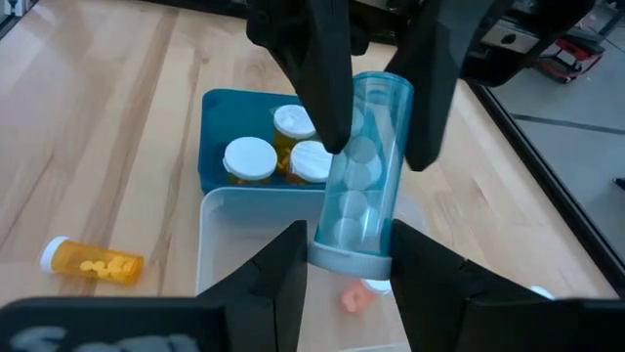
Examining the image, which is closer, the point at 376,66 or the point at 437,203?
the point at 437,203

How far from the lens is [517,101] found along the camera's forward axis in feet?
8.341

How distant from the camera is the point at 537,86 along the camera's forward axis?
2.822m

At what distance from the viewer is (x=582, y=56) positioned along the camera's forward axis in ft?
9.483

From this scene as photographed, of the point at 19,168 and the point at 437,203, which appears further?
the point at 437,203

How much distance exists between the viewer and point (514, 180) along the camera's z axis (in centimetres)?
45.5

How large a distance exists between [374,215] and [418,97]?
1.78 inches

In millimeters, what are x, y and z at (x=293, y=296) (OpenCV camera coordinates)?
(-5, 29, 76)

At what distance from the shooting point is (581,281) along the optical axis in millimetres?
362

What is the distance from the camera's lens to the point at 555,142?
2.270 m

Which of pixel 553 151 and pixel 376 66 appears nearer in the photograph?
pixel 376 66

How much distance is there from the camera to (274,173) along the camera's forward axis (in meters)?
0.306

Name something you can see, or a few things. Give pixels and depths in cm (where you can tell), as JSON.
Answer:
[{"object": "solid teal rectangular bin", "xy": [217, 148]}, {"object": "slim translucent teal pill bottle", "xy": [360, 176], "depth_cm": 9.5}, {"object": "clear plastic bin", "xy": [212, 240]}]

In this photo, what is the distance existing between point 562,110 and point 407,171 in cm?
303.3

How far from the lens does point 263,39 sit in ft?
0.444

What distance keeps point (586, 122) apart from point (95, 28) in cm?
334.8

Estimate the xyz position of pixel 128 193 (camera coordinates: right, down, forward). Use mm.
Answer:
(-175, 15, 296)

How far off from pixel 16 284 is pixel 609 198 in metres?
2.730
